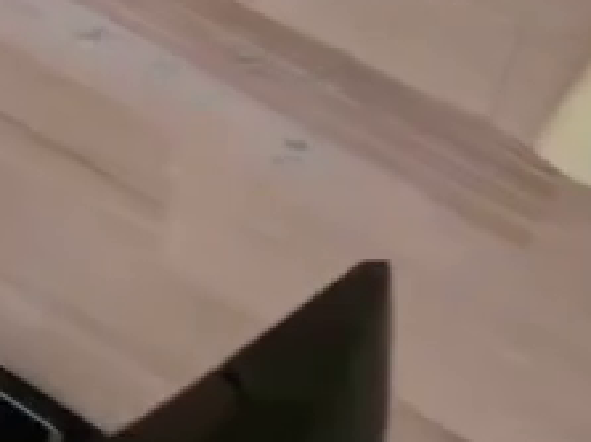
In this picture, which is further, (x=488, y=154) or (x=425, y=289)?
(x=425, y=289)

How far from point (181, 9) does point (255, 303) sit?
0.298 ft

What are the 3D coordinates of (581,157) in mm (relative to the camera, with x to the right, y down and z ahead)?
(61, -13, 177)

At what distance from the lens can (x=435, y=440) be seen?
10.00 inches

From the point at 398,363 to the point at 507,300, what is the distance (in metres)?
0.045

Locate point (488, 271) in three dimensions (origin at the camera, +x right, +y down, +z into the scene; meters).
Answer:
(0.049, 0.013, 0.215)

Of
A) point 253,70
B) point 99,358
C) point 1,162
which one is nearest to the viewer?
point 253,70

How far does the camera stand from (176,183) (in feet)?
0.851

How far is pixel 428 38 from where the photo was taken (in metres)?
0.193

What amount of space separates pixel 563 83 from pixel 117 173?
5.65 inches

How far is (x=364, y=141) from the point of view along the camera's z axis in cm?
21.6

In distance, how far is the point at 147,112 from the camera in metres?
0.252

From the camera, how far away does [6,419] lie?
0.328 m

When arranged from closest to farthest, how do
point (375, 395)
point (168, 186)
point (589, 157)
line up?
point (375, 395) → point (589, 157) → point (168, 186)

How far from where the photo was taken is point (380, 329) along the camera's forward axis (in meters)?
0.091

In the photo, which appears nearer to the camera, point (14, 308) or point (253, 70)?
point (253, 70)

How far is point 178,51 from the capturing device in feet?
0.769

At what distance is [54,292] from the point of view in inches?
12.44

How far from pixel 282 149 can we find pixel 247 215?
0.027 m

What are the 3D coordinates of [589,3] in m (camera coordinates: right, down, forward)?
(0.061, -0.045, 0.168)

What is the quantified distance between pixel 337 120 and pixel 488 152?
41 mm

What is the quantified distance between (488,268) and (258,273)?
74 mm

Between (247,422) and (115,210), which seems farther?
(115,210)
